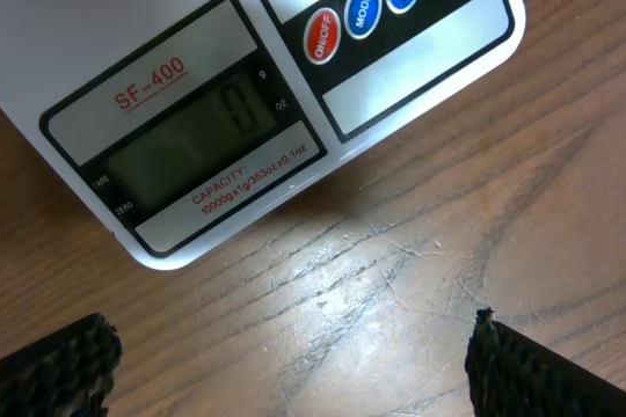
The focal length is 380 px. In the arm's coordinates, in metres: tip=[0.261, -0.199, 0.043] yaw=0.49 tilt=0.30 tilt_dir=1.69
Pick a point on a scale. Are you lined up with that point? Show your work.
Scale: pixel (193, 104)
Spot straight below the gripper: (279, 269)
Gap right in the image ≈ -0.027 m
Gap up in the image ≈ 0.060 m
Image right, in the arm's axes = (cos(yaw), sin(yaw)) = (cos(0.49), sin(0.49)) = (0.882, 0.471)
Image up, in the arm's axes = (-sin(yaw), cos(yaw)) = (-0.471, 0.882)
Move = gap right * image right + gap up * image up = -0.027 * (0.882, 0.471) + 0.060 * (-0.471, 0.882) = (-0.052, 0.040) m
Goal = tip + move = (0.261, -0.199) + (-0.052, 0.040) = (0.209, -0.159) m
Length of the move = sqrt((-0.052)^2 + 0.040^2) = 0.066 m
Lined up (within 0.02 m)? 0.066 >= 0.02, so no
